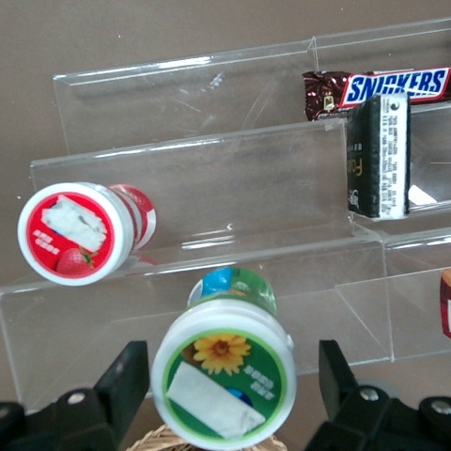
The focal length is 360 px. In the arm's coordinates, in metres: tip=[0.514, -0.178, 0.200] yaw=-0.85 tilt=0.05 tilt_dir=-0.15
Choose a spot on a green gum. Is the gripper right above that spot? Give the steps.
Green gum: at (225, 370)
Where the gripper would land: (234, 350)
Offset right in the picture ≈ -0.002 m
Offset up in the picture ≈ 0.003 m
Picture right, in the arm's axes = (cos(yaw), sin(yaw)) = (cos(-0.85), sin(-0.85)) = (0.660, -0.751)
Picture up, in the arm's axes = (-sin(yaw), cos(yaw)) = (0.751, 0.660)
Move = offset right · picture right + offset up · picture up = -0.002 · (0.660, -0.751) + 0.003 · (0.751, 0.660) = (0.001, 0.003) m
New position = tip + move = (0.514, -0.178) + (0.001, 0.003) = (0.515, -0.175) m
Distance to move = √(0.001² + 0.003²) = 0.003 m
Lined up (within 0.02 m)? 0.003 < 0.02, so yes
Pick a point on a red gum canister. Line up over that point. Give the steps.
Red gum canister: at (80, 230)
Where the gripper would land: (234, 350)
Offset right in the picture ≈ -0.078 m
Offset up in the picture ≈ 0.050 m
Picture right, in the arm's axes = (cos(yaw), sin(yaw)) = (cos(-0.85), sin(-0.85)) = (0.660, -0.751)
Picture up, in the arm's axes = (-sin(yaw), cos(yaw)) = (0.751, 0.660)
Move = offset right · picture right + offset up · picture up = -0.078 · (0.660, -0.751) + 0.050 · (0.751, 0.660) = (-0.014, 0.092) m
New position = tip + move = (0.514, -0.178) + (-0.014, 0.092) = (0.500, -0.086) m
Distance to move = √((-0.014)² + 0.092²) = 0.093 m
Lined up before the move (within 0.02 m)? 0.093 ≥ 0.02, so no
